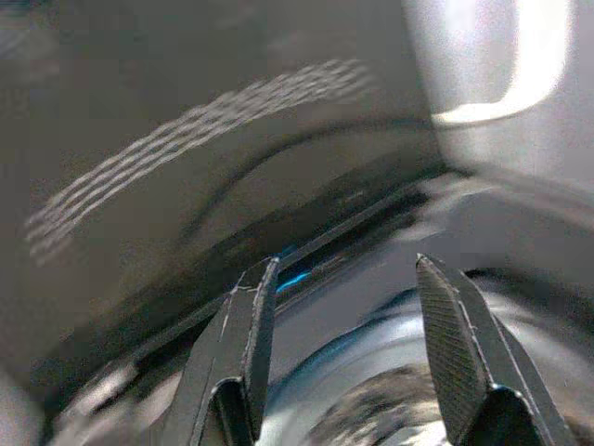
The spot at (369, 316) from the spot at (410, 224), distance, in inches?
4.3in or so.

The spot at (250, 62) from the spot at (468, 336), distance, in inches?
10.0in or so.

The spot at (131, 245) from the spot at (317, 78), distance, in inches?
7.6in or so.

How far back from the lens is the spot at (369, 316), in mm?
Maybe 394mm.

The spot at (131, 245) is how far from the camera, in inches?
Depth: 11.2in.

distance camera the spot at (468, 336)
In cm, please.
I'd estimate 7.5cm.

